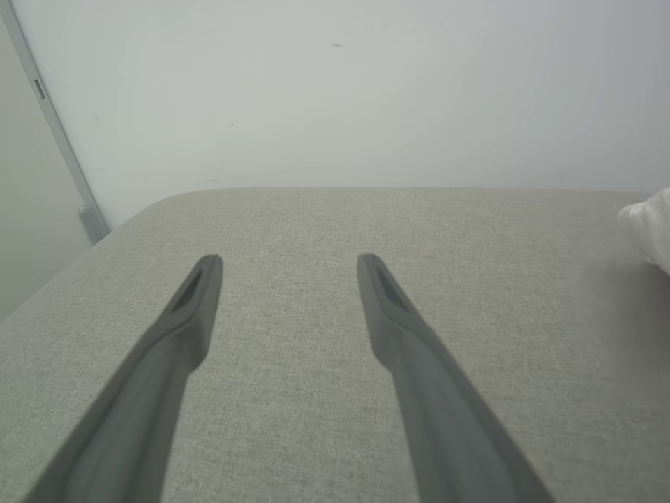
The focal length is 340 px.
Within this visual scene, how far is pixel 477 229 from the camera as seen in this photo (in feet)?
1.118

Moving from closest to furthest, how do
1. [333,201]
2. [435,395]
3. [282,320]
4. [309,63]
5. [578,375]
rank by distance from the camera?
[435,395] < [578,375] < [282,320] < [333,201] < [309,63]

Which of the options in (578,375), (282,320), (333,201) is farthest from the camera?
(333,201)

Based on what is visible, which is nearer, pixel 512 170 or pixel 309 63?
pixel 309 63

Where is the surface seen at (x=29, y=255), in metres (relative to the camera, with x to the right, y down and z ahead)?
(-0.626, 0.009, 0.629)

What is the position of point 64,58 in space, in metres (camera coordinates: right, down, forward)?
(-0.525, -0.377, 0.587)

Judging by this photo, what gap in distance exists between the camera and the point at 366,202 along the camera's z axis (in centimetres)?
41.8

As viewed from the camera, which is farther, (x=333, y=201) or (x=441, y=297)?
(x=333, y=201)

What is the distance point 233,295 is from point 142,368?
218mm

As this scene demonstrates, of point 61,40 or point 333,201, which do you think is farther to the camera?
point 61,40

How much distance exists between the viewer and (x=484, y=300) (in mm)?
259

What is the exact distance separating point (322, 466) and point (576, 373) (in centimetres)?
15.5

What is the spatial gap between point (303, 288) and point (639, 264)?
26.8cm

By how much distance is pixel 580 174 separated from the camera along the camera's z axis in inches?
23.39

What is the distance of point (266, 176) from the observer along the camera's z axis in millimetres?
676

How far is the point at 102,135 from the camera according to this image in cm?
67.6

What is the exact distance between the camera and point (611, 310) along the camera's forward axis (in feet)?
0.806

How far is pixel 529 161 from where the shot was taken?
0.593 meters

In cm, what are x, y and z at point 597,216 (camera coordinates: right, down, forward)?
(25.9, -3.5, 35.5)

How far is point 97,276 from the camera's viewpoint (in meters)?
0.322

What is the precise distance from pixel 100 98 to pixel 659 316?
2.838 ft

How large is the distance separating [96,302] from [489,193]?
1.423 ft

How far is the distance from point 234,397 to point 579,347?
0.215 meters
